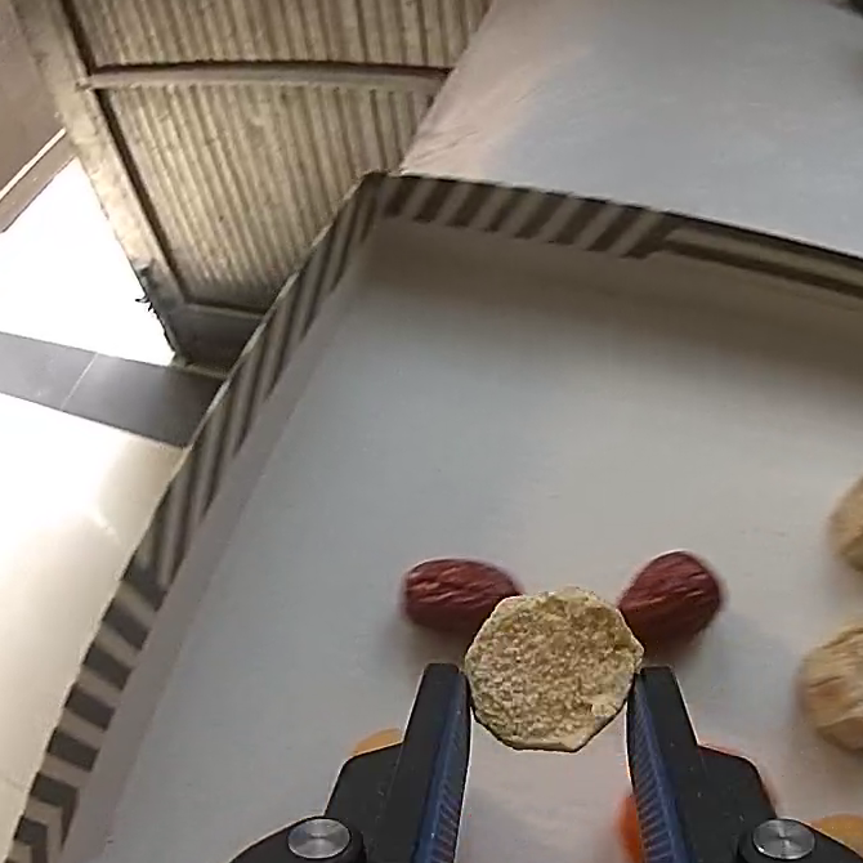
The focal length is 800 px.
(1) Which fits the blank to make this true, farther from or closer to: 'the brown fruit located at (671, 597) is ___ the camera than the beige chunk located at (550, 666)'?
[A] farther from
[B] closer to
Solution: A
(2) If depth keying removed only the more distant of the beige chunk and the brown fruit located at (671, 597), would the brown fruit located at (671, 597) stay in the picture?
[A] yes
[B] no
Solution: B
